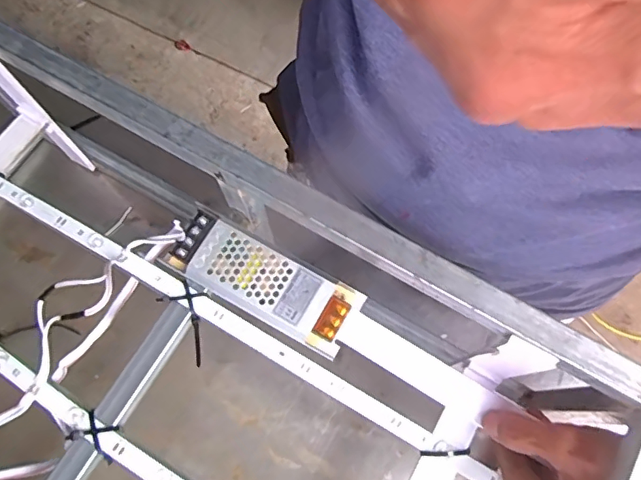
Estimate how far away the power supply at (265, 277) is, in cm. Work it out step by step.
Opposite edges: (165, 255), (339, 348)
Real size: about 14.7 cm
Size in the image = sqrt((339 - 165)^2 + (348 - 255)^2) = 197 px
Focal length: about 500 px
Depth = focal length * real size / size in the image = 500 * 14.7 / 197 = 37.3 cm
